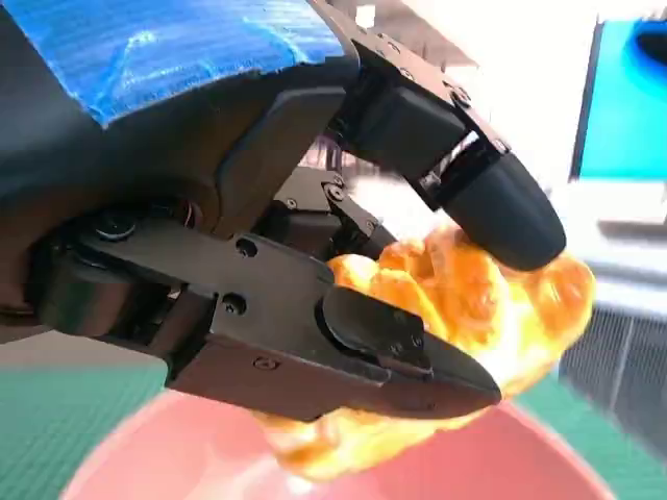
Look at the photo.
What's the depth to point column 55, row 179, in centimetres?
It's 5.1 cm away.
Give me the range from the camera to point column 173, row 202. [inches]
Looks like 2.6 in.
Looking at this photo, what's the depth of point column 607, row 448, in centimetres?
About 29.2 cm.
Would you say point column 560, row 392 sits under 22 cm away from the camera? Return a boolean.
false
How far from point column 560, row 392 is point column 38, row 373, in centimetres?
45.7 cm or so.
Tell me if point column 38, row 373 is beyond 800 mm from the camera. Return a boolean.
false
